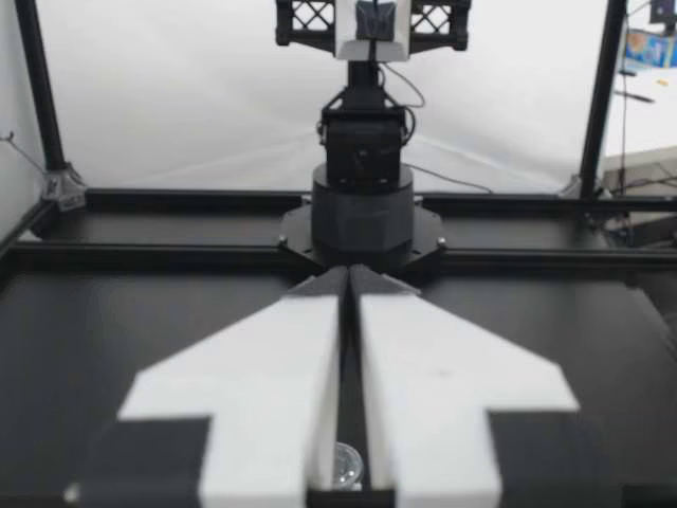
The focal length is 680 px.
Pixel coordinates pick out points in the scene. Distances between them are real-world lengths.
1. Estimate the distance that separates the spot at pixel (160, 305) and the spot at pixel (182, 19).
Approximately 16.9in.
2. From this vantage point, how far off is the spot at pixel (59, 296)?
Approximately 28.3in.
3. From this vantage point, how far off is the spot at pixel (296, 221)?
Approximately 32.2in.
